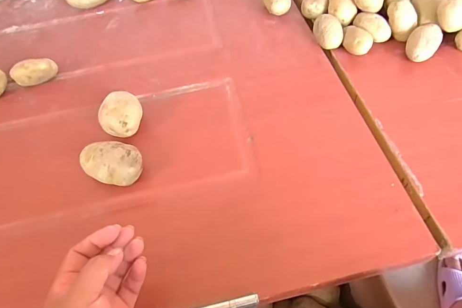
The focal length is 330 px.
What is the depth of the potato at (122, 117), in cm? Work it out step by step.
Endpoints: (120, 90), (120, 138)
Real span: about 7.1 cm
Span in the image = 138 - 90 = 48 px
Depth = focal length * real span / span in the image = 330 * 7.1 / 48 = 48.8 cm
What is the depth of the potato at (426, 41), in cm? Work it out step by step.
Endpoints: (423, 24), (423, 61)
Real span: about 6.4 cm
Span in the image = 61 - 24 = 37 px
Depth = focal length * real span / span in the image = 330 * 6.4 / 37 = 57.1 cm
